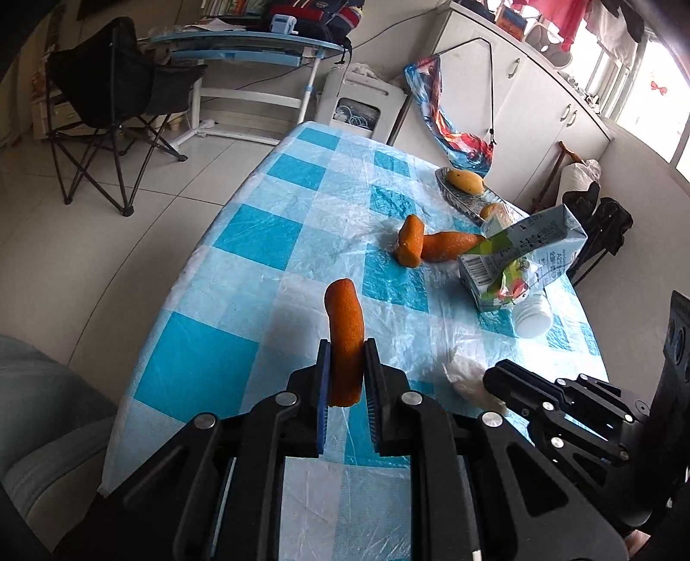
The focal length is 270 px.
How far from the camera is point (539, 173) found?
1.101 metres

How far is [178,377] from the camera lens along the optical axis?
0.362 ft

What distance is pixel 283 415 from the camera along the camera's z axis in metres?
0.070

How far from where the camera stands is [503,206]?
0.921 feet

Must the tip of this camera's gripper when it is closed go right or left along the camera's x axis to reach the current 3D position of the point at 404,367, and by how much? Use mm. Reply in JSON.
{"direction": "right", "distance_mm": 39}

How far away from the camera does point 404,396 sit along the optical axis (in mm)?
79

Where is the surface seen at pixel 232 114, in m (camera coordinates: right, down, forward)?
(-0.630, -0.942, 1.202)

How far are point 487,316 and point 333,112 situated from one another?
1.155 meters

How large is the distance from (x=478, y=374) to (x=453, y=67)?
1.242m

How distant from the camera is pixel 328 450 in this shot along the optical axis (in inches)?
4.43

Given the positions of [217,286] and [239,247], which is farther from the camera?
[239,247]

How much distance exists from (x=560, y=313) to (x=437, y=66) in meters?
1.096

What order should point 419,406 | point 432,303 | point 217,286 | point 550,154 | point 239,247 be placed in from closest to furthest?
point 419,406 → point 217,286 → point 239,247 → point 432,303 → point 550,154

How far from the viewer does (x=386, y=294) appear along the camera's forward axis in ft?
0.636

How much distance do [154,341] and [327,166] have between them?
0.258 m

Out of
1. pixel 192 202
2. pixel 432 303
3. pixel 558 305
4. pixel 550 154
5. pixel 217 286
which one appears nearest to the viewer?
pixel 217 286

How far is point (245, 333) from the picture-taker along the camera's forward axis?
0.140 m

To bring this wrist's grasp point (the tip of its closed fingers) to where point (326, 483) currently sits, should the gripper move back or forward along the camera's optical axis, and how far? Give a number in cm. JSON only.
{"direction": "back", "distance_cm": 3.0}

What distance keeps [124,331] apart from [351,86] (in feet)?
3.971

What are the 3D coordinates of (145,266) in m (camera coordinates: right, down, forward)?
(-0.561, -0.038, 0.601)

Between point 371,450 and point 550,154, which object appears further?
point 550,154

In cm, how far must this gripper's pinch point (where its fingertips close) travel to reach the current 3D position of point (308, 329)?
3.3

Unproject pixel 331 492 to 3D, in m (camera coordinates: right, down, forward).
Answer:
(-0.006, 0.102, 0.098)

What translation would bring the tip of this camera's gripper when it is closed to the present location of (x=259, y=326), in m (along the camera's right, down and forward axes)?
(-0.048, -0.009, 0.016)

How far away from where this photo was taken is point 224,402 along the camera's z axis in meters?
0.112

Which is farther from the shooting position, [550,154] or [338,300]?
[550,154]

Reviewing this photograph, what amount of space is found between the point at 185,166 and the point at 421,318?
1.172 m
